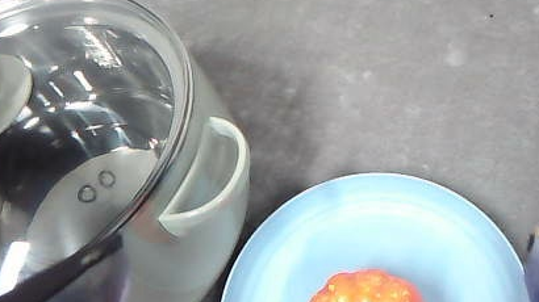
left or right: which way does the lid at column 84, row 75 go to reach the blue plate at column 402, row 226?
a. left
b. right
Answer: b.
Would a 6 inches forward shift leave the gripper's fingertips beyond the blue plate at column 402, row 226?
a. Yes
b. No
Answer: b.
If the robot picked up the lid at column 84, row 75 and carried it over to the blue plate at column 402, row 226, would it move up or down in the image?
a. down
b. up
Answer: a.
